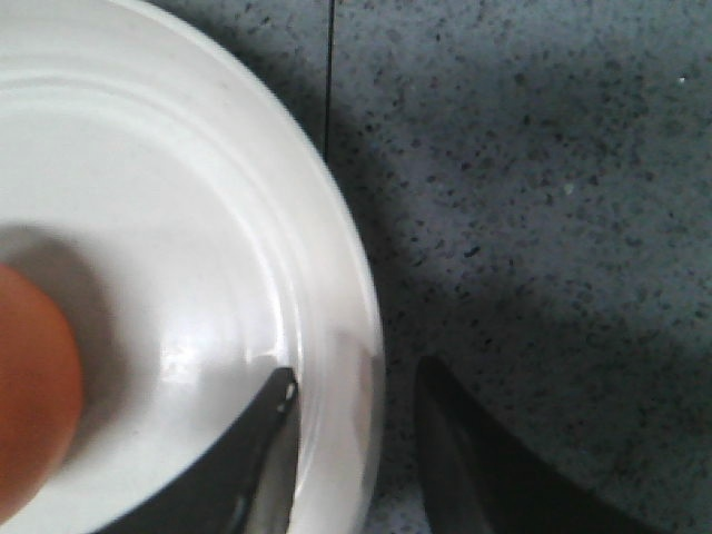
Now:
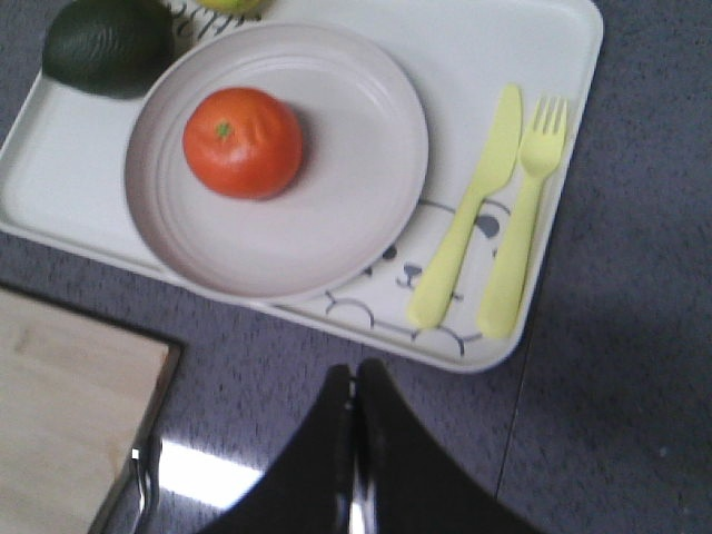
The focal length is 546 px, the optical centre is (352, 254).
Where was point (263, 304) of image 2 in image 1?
out of view
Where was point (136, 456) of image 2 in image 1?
out of view
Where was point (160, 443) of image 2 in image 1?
out of view
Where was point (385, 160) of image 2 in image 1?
out of view
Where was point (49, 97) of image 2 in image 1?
out of view
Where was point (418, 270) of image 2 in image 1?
out of view
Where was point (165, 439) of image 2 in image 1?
out of view
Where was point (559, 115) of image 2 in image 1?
out of view
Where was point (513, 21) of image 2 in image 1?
out of view
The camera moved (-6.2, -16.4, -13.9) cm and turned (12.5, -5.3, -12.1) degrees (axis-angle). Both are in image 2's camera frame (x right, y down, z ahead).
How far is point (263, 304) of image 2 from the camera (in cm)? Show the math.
Match in image 1: out of view, so can't triangulate
Estimated depth ~ 33.9 cm
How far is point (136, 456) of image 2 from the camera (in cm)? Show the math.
Match in image 1: out of view, so can't triangulate
Estimated depth ~ 32.7 cm
